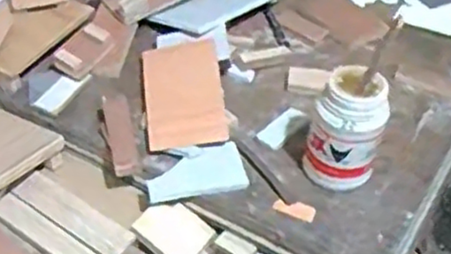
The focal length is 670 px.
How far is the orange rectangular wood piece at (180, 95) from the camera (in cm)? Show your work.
Opposite edges: (175, 44), (190, 147)
Physical size ≈ 13.8 cm
Size in the image = √((190 − 175)² + (147 − 44)²) = 104 px
Depth = focal length × physical size / size in the image = 670 × 13.8 / 104 = 88.9 cm
